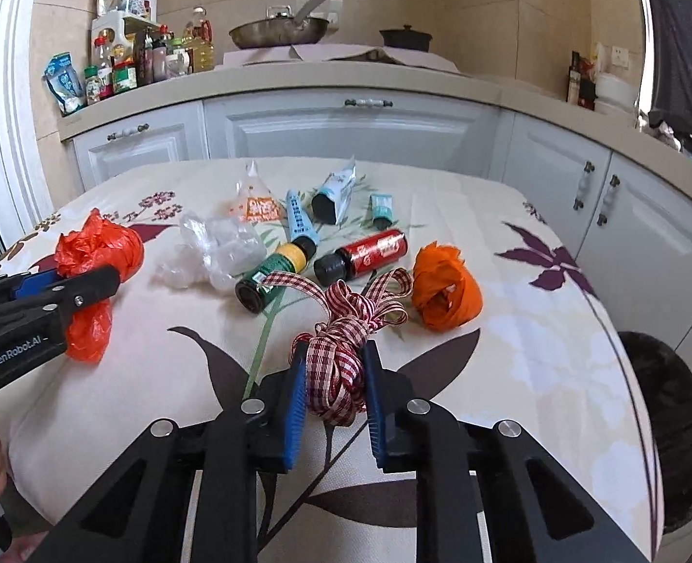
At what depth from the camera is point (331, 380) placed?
0.101 m

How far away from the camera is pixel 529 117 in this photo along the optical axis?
0.597m

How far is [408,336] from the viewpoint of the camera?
0.171 metres

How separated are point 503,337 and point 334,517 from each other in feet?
0.465

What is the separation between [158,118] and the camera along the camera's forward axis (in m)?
0.520

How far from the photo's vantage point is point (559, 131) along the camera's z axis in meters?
0.512

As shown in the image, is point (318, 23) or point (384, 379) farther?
point (318, 23)

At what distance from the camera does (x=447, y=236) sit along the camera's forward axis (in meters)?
0.266

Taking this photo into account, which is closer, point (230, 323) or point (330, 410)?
point (330, 410)

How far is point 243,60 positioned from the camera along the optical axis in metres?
0.606

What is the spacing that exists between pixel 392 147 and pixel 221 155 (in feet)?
1.424

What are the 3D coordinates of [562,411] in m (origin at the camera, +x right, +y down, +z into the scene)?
(0.122, 0.073, 0.124)

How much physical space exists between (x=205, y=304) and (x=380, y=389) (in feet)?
0.470

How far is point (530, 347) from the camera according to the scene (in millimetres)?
162

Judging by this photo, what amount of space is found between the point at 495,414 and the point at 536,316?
0.303 feet

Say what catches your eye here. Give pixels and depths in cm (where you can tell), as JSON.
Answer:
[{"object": "black-lined trash bin", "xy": [671, 429]}, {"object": "red bottle", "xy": [365, 256], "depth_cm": 20.4}, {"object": "orange crumpled wrapper", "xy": [448, 293], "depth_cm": 15.9}, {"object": "green bottle", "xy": [273, 267]}]

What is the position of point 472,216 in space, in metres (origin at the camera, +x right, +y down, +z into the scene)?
(0.141, -0.072, 0.307)

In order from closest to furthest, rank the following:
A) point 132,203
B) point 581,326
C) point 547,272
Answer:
point 581,326 < point 547,272 < point 132,203
